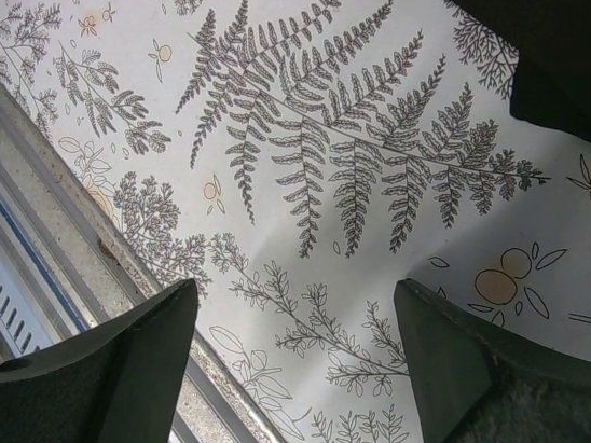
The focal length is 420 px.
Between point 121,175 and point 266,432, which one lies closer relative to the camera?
point 266,432

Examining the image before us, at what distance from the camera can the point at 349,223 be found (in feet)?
0.526

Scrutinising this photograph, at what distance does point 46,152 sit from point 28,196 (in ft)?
0.111

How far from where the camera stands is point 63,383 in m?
0.065

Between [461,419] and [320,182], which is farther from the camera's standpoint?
[320,182]

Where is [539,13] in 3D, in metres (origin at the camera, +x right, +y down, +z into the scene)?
(0.070, -0.059, 0.120)

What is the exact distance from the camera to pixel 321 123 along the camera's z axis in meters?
0.166

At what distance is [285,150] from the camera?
0.174 metres

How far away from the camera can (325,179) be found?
0.542 ft

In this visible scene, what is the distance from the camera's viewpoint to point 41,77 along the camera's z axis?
0.258m

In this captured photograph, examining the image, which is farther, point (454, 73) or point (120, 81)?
point (120, 81)

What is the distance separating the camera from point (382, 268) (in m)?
0.154

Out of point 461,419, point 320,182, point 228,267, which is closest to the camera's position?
point 461,419

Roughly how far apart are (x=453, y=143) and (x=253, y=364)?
121 millimetres

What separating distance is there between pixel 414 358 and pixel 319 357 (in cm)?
5.1

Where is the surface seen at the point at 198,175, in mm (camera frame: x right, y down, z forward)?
(-45, -21, 197)

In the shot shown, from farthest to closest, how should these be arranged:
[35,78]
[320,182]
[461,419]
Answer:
[35,78] → [320,182] → [461,419]

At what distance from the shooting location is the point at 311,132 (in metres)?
0.168

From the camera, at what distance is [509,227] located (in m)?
0.133

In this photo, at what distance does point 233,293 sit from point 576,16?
0.508 ft

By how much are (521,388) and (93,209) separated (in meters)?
0.229

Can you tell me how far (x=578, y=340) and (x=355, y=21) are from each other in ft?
0.432

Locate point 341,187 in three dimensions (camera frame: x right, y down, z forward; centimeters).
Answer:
(1.8, -1.3, 16.2)
